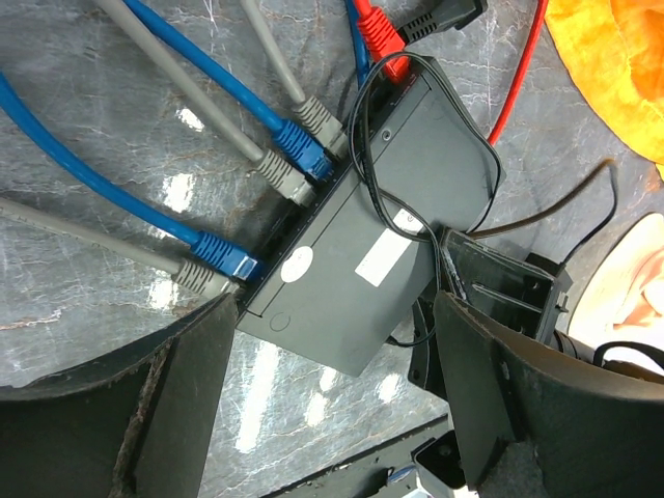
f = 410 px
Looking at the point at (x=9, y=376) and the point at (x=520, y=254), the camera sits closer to the point at (x=9, y=376).
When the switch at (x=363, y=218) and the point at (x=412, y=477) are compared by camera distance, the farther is the point at (x=412, y=477).
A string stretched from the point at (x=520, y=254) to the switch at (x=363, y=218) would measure 274 mm.
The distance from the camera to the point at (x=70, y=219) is 156 mm.
